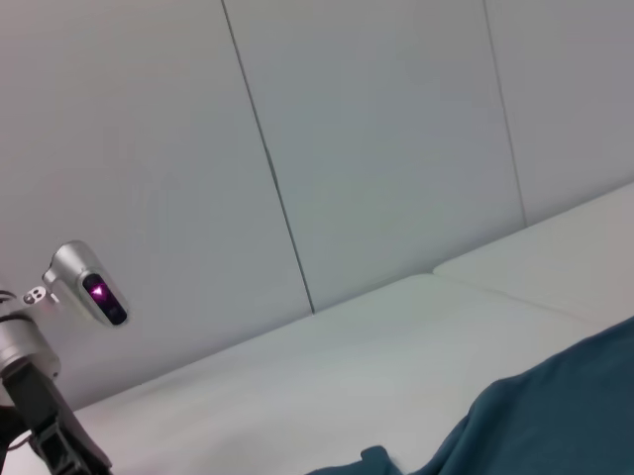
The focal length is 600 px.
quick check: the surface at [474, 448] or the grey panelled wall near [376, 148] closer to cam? The surface at [474, 448]
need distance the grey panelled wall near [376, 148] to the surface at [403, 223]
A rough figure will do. 121 millimeters
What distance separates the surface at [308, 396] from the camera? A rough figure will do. 614 millimeters
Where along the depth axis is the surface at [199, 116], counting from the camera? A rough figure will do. 785 millimeters
